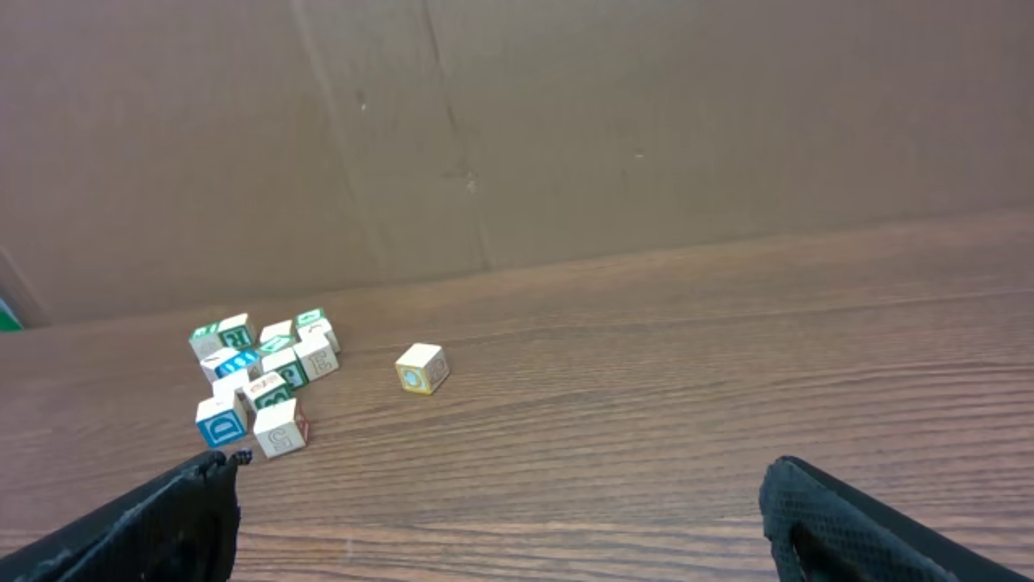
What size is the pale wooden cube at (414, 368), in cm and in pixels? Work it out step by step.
Physical size: about 4.4 cm
Endpoints: (396, 368), (448, 368)
Size in pixels = 448 - 396 = 52 px
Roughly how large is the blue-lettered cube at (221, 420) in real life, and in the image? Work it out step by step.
Physical size: about 4.0 cm
Endpoints: (213, 398), (230, 442)
Size in pixels = sqrt((230 - 213)^2 + (442 - 398)^2) = 47 px
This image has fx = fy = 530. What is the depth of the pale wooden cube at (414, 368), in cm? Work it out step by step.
Depth = focal length * physical size / size in pixels = 530 * 4.4 / 52 = 44.8 cm
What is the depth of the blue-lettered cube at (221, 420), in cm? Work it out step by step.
Depth = focal length * physical size / size in pixels = 530 * 4.0 / 47 = 45.1 cm
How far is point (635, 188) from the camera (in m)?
0.583
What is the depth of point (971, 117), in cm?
50.2
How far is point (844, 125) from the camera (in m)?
0.521
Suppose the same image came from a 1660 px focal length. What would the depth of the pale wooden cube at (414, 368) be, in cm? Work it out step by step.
Depth = focal length * physical size / size in pixels = 1660 * 4.4 / 52 = 140.5 cm
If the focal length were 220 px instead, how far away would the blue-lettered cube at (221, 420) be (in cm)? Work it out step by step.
Depth = focal length * physical size / size in pixels = 220 * 4.0 / 47 = 18.7 cm
